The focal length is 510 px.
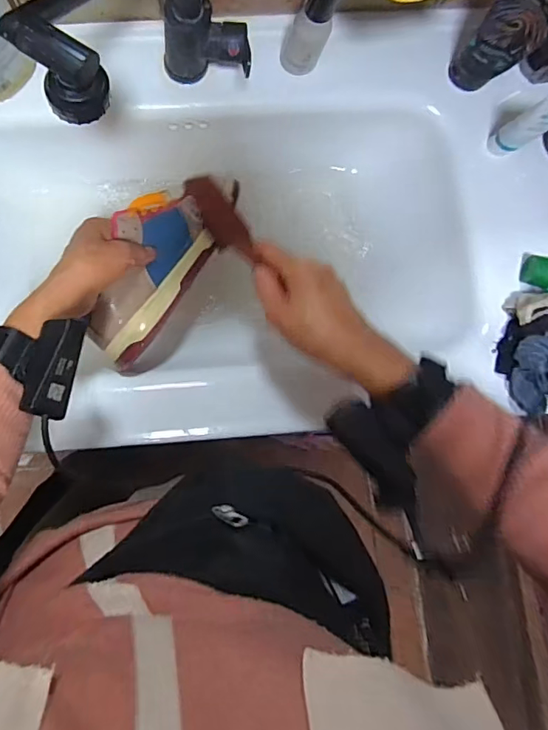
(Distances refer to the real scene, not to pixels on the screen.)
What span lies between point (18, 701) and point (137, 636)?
0.068 metres

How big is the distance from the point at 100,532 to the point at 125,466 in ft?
0.809

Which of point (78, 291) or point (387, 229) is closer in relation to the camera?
point (78, 291)

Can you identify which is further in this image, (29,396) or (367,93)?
(367,93)

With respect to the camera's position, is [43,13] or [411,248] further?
[411,248]

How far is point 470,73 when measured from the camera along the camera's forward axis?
0.548 m

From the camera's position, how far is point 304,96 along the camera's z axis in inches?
22.81

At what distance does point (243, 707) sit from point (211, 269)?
449mm

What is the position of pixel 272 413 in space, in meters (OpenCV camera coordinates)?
(-0.009, 0.037, 0.539)

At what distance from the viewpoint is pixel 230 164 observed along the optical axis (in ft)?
2.167

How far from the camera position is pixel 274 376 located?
0.561 m

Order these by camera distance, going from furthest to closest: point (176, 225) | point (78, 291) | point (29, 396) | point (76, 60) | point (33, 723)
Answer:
point (176, 225) > point (78, 291) > point (29, 396) > point (76, 60) > point (33, 723)

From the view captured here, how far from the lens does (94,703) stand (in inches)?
10.13

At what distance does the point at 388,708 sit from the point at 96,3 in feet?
2.002

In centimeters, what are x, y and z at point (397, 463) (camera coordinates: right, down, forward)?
(8.5, 6.1, 42.3)

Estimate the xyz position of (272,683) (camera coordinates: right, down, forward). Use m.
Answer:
(-0.006, 0.136, 0.280)

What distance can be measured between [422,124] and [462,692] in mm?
528

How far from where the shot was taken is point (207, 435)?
21.13 inches

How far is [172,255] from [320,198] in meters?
0.251

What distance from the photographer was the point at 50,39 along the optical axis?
274 mm

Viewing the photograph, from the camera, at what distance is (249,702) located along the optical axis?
272 mm

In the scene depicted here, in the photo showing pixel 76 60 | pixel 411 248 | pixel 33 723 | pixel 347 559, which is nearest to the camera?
pixel 33 723

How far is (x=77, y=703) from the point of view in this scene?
254 mm
